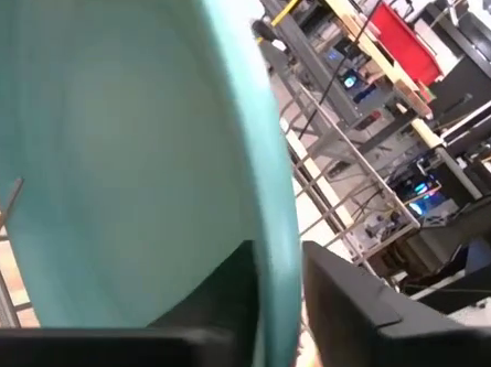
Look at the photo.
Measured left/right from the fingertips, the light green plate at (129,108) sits five centimetres to the left.
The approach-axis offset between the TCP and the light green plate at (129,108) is four centimetres.
